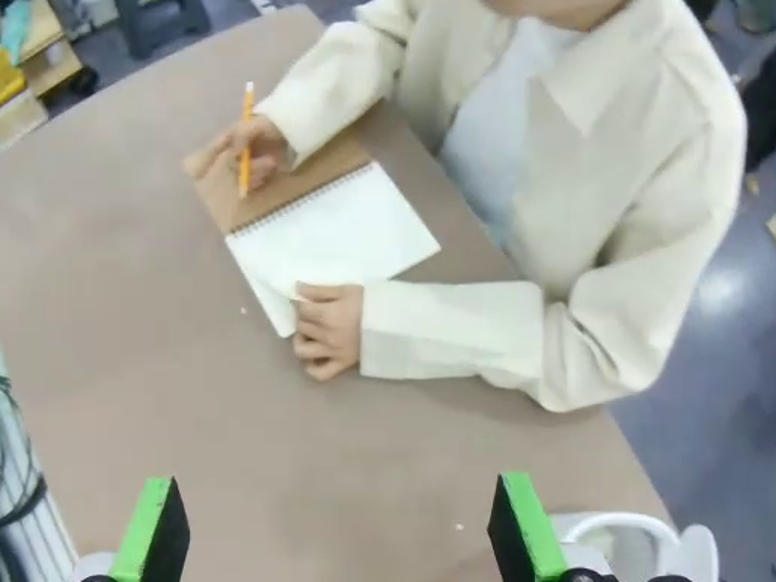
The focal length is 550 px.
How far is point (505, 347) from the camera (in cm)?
52.3
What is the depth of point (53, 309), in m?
0.578
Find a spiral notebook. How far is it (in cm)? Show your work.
Position in the image: (350, 231)
Opposite edges: (232, 252), (382, 168)
Span in the image = √((382 − 232)² + (252 − 168)²) = 172 px
Real span ≈ 20.8 cm
Distance from the camera = focal length × real span / span in the image = 550 × 20.8 / 172 = 66.5 cm
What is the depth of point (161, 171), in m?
0.633
